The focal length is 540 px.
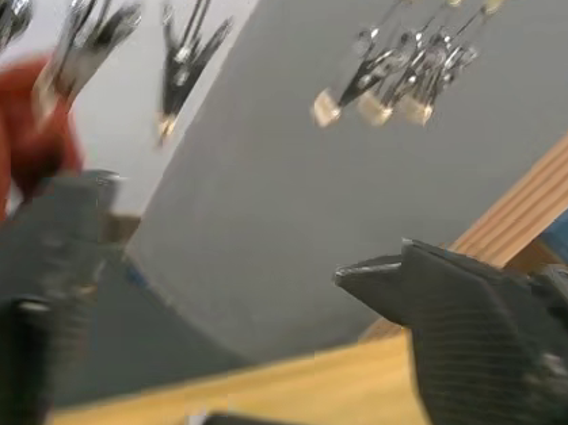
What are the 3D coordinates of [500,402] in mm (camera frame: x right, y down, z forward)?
(34, 30, 90)

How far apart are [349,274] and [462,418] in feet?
0.275

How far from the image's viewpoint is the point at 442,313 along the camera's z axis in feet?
0.377

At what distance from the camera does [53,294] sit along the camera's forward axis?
0.074 meters

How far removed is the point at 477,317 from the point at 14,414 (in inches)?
3.19

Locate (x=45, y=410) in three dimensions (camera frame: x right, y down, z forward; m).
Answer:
(-0.037, 0.031, 0.081)

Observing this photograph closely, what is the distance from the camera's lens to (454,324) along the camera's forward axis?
0.109 meters

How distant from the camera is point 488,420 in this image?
3.67 inches

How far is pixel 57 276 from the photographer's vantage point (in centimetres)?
7.6

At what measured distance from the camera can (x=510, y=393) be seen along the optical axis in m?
0.088

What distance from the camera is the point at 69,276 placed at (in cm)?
7.7

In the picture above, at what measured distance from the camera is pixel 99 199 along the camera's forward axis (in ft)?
0.327

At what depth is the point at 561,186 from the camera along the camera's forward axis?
0.747 metres

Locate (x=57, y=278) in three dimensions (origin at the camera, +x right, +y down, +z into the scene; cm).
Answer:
(-3.3, 1.0, 7.6)
